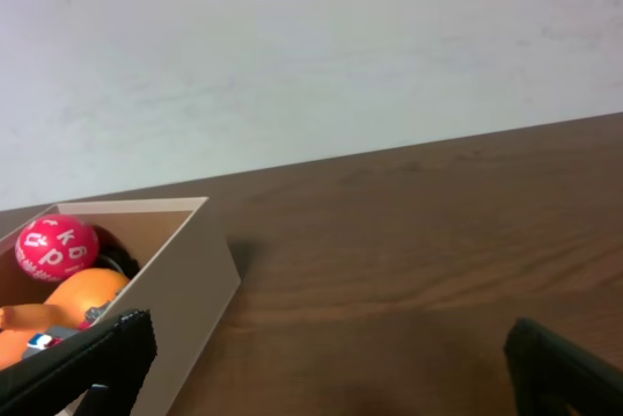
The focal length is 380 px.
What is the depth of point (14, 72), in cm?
55.2
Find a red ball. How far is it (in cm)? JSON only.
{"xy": [58, 240], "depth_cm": 33.8}
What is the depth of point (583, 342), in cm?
26.6
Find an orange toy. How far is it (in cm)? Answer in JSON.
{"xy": [89, 289], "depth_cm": 32.3}
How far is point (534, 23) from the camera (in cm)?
52.3
